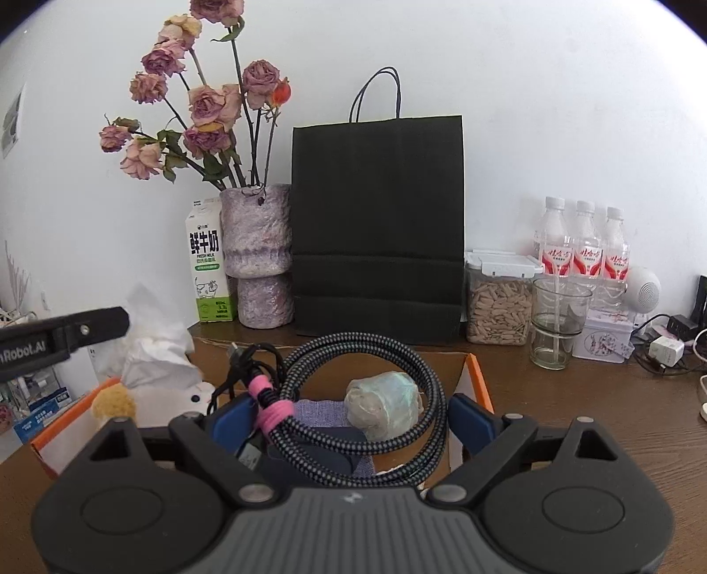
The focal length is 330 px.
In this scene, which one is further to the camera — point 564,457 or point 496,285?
point 496,285

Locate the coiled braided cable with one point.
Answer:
[424, 375]

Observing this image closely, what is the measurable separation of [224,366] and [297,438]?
0.262 m

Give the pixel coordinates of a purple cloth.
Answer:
[318, 409]

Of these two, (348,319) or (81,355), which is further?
(81,355)

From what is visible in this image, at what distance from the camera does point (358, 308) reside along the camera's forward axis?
0.489 meters

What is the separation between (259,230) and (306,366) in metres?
0.396

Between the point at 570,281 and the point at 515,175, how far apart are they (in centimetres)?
19.2

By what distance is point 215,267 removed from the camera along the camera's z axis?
557 millimetres

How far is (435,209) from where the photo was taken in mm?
409

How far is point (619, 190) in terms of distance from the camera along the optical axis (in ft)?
1.318

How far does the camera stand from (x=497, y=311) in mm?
440

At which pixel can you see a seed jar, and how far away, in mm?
(499, 305), 436 mm

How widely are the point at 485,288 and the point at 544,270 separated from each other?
0.321 feet

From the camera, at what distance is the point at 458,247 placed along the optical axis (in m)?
0.415

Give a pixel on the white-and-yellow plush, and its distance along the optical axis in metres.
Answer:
(115, 402), 0.195 metres

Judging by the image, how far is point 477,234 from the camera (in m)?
0.508

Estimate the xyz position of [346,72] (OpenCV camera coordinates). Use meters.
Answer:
(-0.014, -0.431, 0.457)

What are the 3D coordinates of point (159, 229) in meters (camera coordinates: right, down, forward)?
(-0.470, -0.216, 0.672)

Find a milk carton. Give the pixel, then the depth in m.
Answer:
[208, 274], 0.562 m

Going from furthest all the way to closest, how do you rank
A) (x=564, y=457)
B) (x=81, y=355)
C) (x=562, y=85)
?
(x=81, y=355)
(x=562, y=85)
(x=564, y=457)

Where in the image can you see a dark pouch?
(309, 451)

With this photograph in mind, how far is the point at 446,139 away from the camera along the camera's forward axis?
370mm
